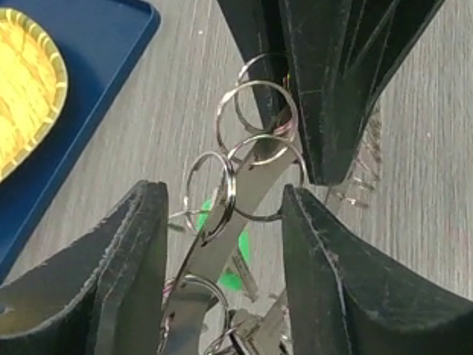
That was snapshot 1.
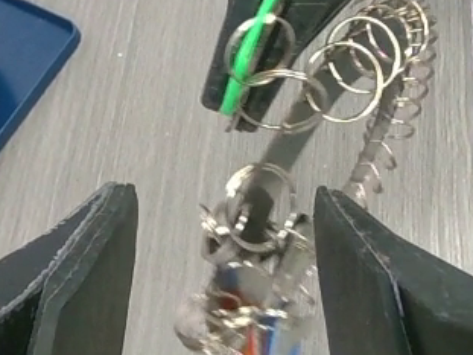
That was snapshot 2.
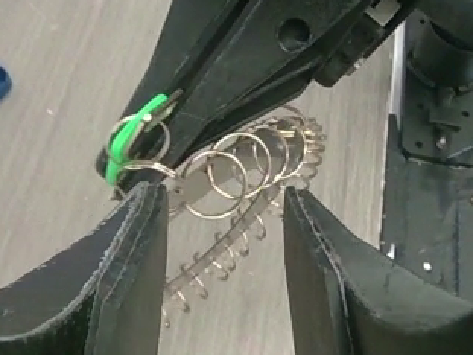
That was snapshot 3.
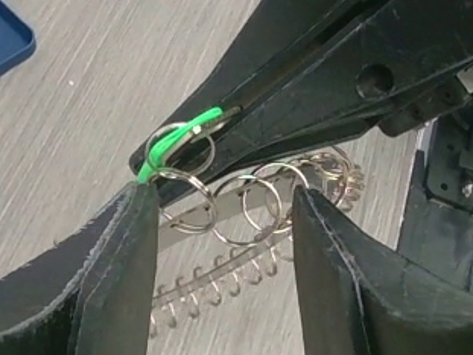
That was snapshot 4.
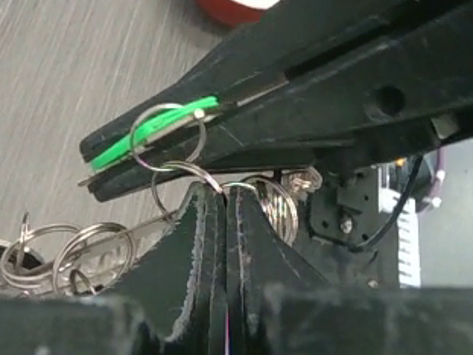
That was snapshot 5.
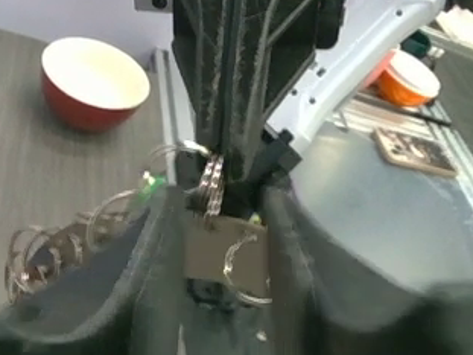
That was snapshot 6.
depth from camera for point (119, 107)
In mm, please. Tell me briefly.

About 616 mm from the camera.

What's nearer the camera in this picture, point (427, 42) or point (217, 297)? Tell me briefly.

Point (217, 297) is closer.

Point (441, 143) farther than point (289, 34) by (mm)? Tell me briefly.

Roughly 825 mm farther from the camera.

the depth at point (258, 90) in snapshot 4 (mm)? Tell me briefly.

Somewhere near 157 mm.

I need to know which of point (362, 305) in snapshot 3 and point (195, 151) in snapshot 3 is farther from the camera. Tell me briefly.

Point (195, 151) in snapshot 3, I'd say.

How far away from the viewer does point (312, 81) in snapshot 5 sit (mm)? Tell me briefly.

Estimated at 144 mm.

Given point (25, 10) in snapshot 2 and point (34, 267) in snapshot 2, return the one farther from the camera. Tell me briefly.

I'd go with point (25, 10) in snapshot 2.

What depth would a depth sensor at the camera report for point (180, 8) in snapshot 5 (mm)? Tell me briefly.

The camera is 580 mm from point (180, 8) in snapshot 5.

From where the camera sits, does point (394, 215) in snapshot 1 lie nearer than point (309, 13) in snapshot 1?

no

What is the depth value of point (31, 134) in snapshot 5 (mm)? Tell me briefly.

About 459 mm from the camera.

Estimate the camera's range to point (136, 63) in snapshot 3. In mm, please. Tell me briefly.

Point (136, 63) in snapshot 3 sits about 541 mm away.

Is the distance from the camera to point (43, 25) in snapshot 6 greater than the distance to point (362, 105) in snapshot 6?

no

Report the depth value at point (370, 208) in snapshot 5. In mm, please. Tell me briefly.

The camera is 549 mm from point (370, 208) in snapshot 5.

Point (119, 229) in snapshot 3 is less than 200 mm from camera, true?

yes

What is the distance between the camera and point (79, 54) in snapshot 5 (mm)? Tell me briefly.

I'd estimate 509 mm.

